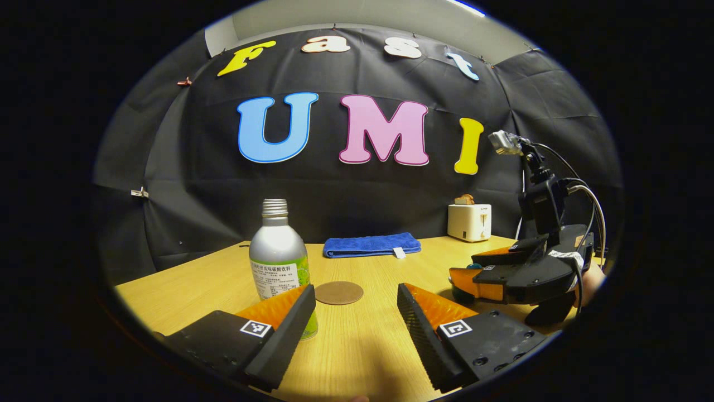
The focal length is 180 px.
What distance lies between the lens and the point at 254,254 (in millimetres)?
128

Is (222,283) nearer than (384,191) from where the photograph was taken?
Yes

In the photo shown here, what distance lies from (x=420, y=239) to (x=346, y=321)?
47.0 cm

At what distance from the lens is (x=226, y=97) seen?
1.254 feet

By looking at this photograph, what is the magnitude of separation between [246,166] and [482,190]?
2.914 ft

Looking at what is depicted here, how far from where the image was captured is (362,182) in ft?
1.710

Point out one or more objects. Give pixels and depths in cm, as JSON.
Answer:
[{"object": "silver bottle", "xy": [278, 259], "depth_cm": 12.9}, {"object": "round brown coaster", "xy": [338, 292], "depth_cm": 25.8}]

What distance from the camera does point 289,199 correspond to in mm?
503

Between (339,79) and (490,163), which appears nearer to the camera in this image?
(339,79)

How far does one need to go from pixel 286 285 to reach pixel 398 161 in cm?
48.1

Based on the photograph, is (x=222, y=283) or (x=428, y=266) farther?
(x=428, y=266)

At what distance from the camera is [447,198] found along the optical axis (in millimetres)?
572

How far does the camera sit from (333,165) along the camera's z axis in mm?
498

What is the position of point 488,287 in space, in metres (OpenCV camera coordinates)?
(0.152, 0.109, 0.141)

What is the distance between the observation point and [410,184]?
54.2cm

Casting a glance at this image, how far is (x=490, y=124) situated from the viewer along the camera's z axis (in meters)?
0.531

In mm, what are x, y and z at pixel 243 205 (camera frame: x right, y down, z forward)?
(-358, 8, 484)

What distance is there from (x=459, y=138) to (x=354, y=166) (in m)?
0.402
